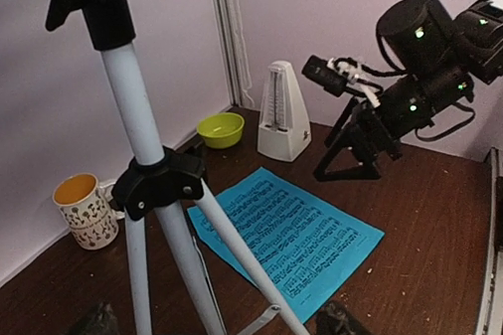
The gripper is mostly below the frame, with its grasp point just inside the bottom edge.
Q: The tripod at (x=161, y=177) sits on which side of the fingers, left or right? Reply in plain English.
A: Relative to my fingers, the tripod at (x=161, y=177) is on my left.
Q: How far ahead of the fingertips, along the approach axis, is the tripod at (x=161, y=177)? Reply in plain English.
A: Along where the gripper points, the separation between its tips and the tripod at (x=161, y=177) is 11.6cm.
